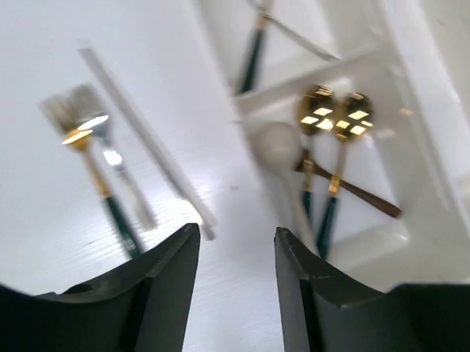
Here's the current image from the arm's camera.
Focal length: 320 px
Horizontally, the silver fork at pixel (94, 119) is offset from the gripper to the left.
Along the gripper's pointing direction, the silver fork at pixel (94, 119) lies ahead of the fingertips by 18.0 centimetres.
